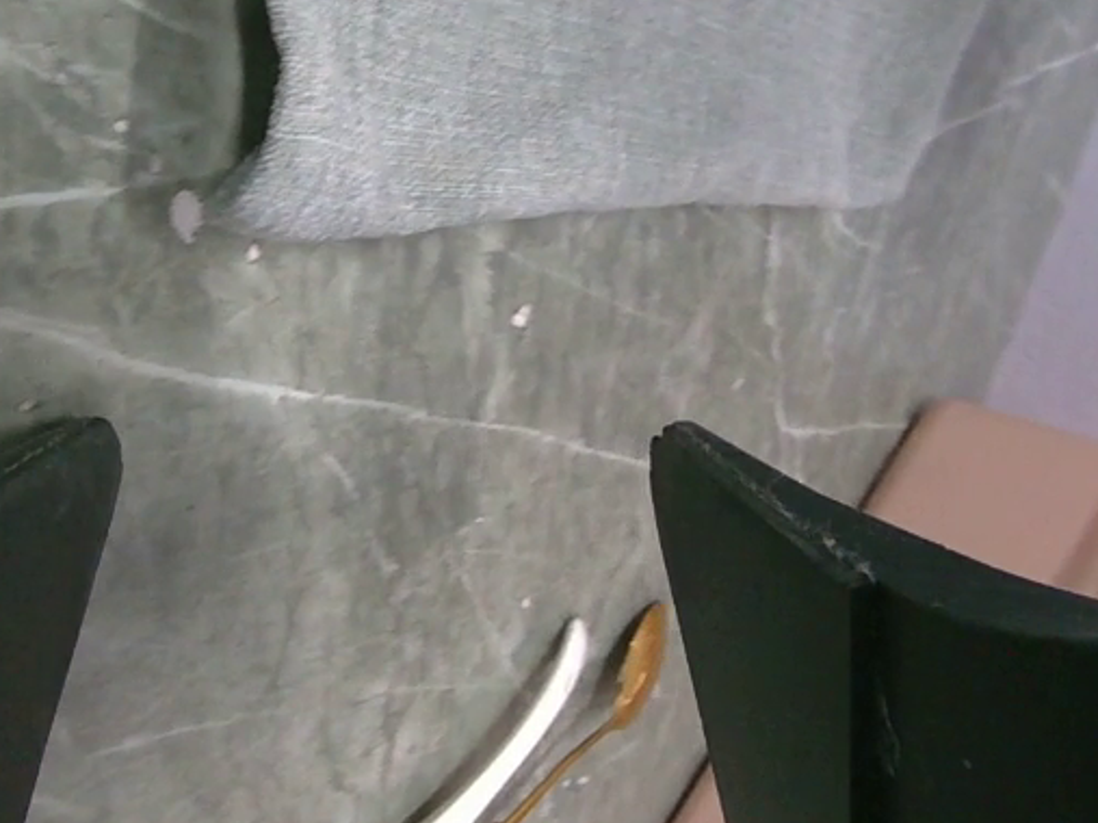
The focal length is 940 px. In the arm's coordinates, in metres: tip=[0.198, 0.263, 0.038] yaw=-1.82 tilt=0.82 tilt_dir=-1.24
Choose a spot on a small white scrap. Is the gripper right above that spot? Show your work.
Small white scrap: pixel (187, 206)
Where the gripper would land: (264, 364)
Error right in the image: about -0.013 m
Error up in the image: about 0.034 m
Image right, in the arm's axes = (cos(yaw), sin(yaw)) = (cos(-1.82), sin(-1.82)) = (-0.247, -0.969)
Image up, in the arm's axes = (-sin(yaw), cos(yaw)) = (0.969, -0.247)
Move = error right * image right + error up * image up = -0.013 * (-0.247, -0.969) + 0.034 * (0.969, -0.247) = (0.036, 0.004) m
Target = tip + move = (0.198, 0.263) + (0.036, 0.004) = (0.234, 0.267) m
Length of the move = sqrt(0.036^2 + 0.004^2) = 0.036 m
Lined up (within 0.02 m)? 0.036 >= 0.02, so no
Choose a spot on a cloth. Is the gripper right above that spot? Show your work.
Cloth: pixel (626, 7)
Where the gripper would land: (264, 364)
Error right in the image: about 0.089 m
Error up in the image: about 0.055 m
Image right, in the arm's axes = (cos(yaw), sin(yaw)) = (cos(-1.82), sin(-1.82)) = (-0.247, -0.969)
Image up, in the arm's axes = (-sin(yaw), cos(yaw)) = (0.969, -0.247)
Move = error right * image right + error up * image up = 0.089 * (-0.247, -0.969) + 0.055 * (0.969, -0.247) = (0.031, -0.100) m
Target = tip + move = (0.198, 0.263) + (0.031, -0.100) = (0.229, 0.163) m
Length of the move = sqrt(0.031^2 + (-0.100)^2) = 0.105 m
Lined up (within 0.02 m)? 0.105 >= 0.02, so no
